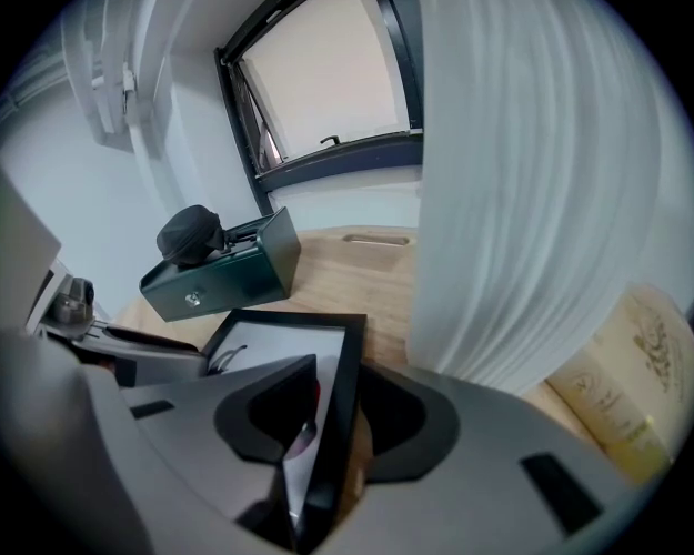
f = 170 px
**Question:** From where this photo was taken, how far away is pixel column 328, row 313?
**Answer:** 160 mm

**Question:** From where this photo was taken, how far away is pixel column 210, row 231?
**Answer:** 137 mm

**Question:** From where this photo was taken, how far away is pixel column 279, row 357?
**Answer:** 118 mm

**Question:** From where this photo was taken, how far away is pixel column 254, row 243?
**Answer:** 154 mm

**Question:** From where this photo was taken, how far away is pixel column 333, row 280?
**Answer:** 202 mm

**Question:** From where this photo was taken, how far away is pixel column 389, row 200?
**Answer:** 574 mm

**Question:** what is distance between pixel column 279, row 357 and pixel column 254, row 243
**Answer:** 111 mm

**Question:** Depth to pixel column 254, row 303, please.
**Answer:** 185 mm

